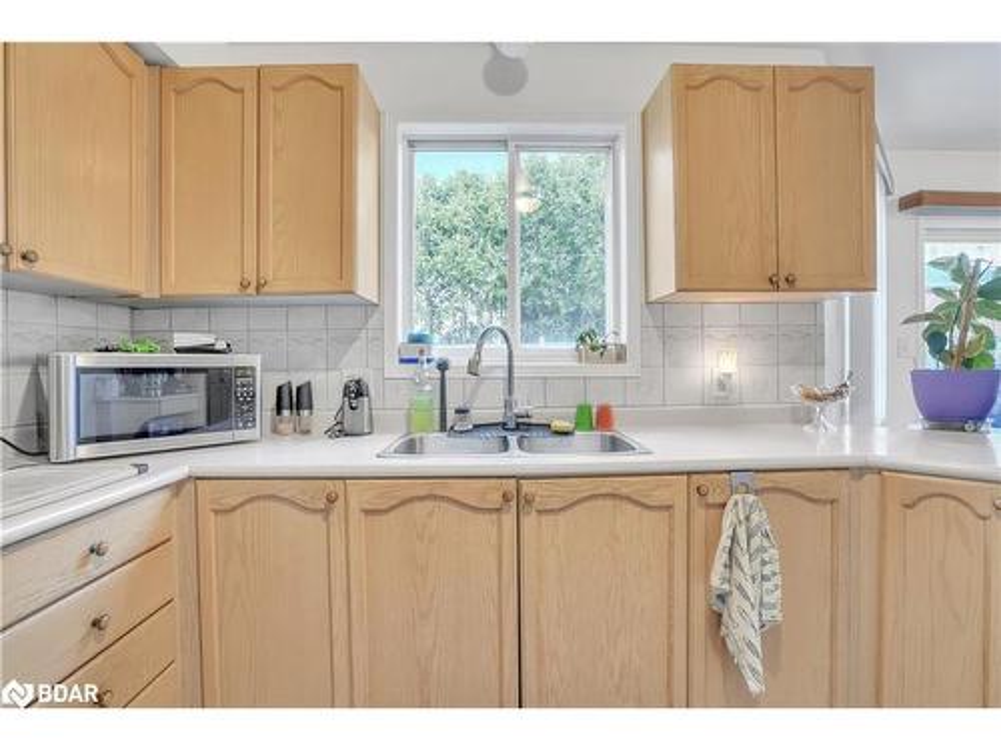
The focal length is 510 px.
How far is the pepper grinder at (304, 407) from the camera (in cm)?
189.3
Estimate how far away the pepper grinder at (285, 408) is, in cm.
187.9
